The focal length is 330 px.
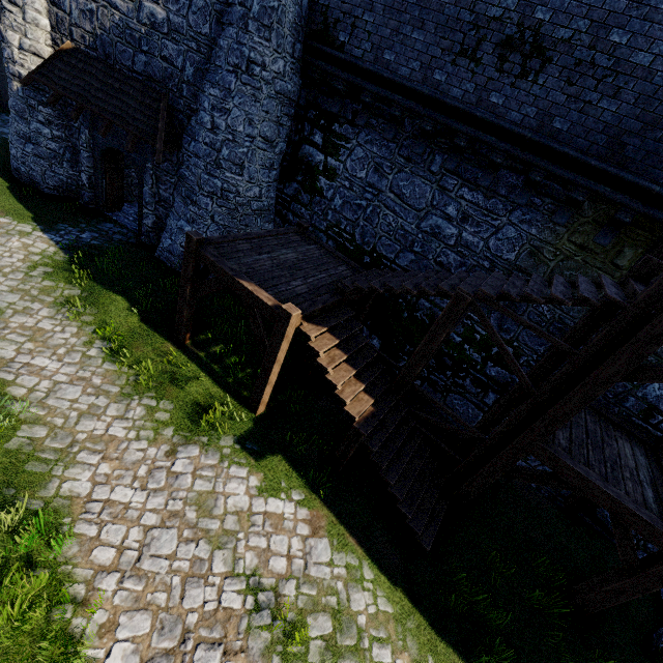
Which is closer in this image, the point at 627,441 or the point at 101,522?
the point at 101,522

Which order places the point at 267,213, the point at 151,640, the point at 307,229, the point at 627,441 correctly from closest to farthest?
the point at 151,640
the point at 627,441
the point at 307,229
the point at 267,213

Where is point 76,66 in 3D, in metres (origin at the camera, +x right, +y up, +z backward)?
(-8.34, 8.65, -10.83)

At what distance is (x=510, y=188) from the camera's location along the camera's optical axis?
832cm

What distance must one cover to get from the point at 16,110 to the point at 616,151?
746 inches

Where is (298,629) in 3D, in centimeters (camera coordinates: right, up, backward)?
(-52, -474, -527)

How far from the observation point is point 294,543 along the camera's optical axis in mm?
6227

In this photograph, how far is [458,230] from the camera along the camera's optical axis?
9297mm

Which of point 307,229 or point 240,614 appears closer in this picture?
point 240,614

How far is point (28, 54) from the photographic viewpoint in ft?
37.3

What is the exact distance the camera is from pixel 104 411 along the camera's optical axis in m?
7.10

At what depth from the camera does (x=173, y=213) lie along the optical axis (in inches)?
461

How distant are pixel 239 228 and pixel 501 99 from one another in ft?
26.1

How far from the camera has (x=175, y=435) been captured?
718cm

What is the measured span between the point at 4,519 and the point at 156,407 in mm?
3109

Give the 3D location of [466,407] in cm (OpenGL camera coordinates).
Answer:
(443, -249, -1085)

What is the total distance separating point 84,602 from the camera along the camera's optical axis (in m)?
4.66

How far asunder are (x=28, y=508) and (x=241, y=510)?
3307 millimetres

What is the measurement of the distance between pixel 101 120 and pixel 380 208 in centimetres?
1060

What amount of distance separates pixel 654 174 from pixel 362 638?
33.1 ft

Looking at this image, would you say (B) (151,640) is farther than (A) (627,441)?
No

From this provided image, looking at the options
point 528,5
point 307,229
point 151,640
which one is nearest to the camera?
point 151,640

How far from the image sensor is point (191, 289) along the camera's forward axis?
8031 mm
